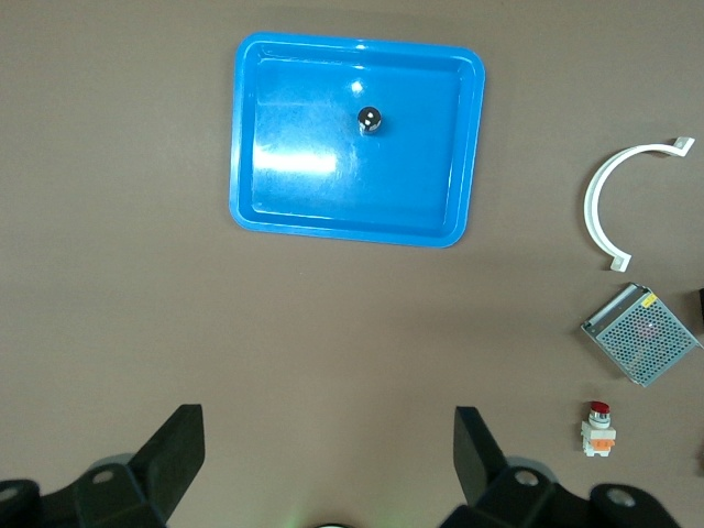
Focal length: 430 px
[request] I'd like to know the width of the blue tray. Give it in centimeters.
[reply] 33.4
